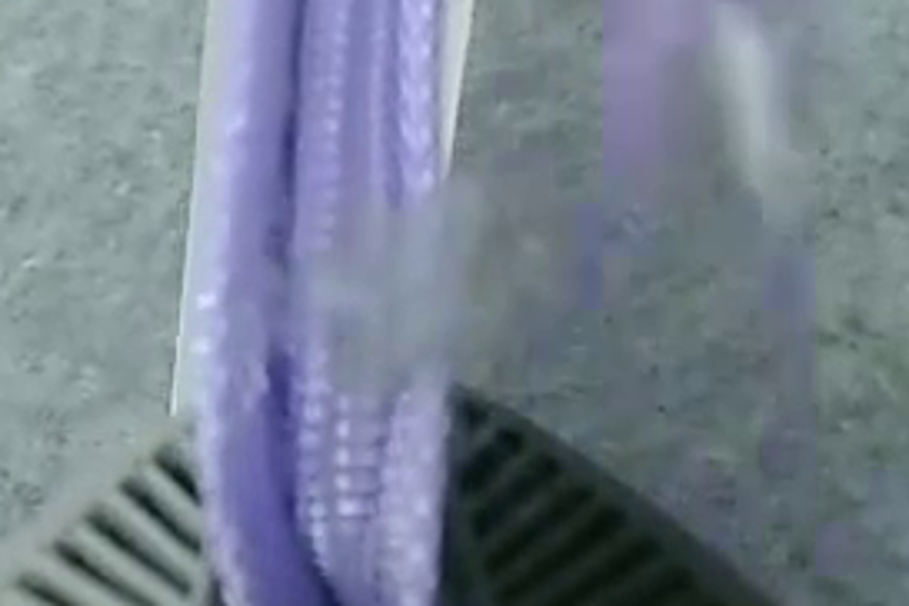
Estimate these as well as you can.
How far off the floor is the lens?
It's 24.9 centimeters up.

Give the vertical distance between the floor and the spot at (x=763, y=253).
It's 0.0 centimeters up.

